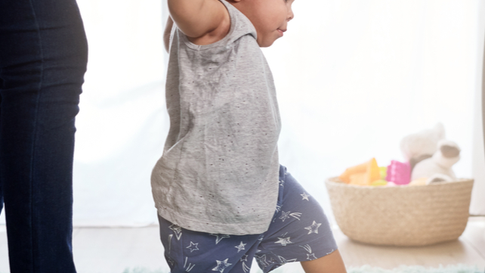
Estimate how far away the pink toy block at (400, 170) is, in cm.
192.5
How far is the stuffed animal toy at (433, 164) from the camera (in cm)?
191.4
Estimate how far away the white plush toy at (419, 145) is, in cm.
196.4
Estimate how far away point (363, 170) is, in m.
1.949
